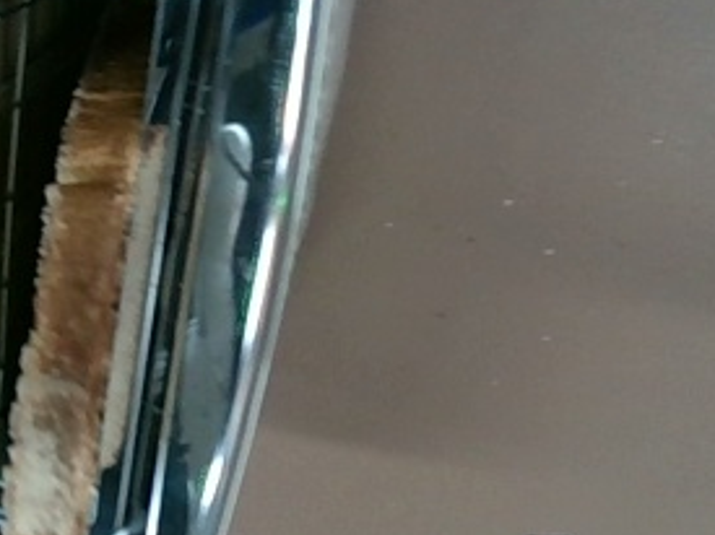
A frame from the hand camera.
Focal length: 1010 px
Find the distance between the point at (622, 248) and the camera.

40.6 centimeters

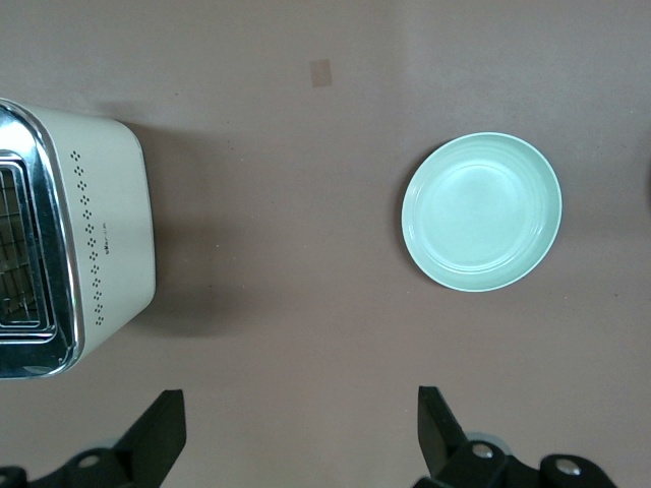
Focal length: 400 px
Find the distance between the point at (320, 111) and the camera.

48.1 centimeters

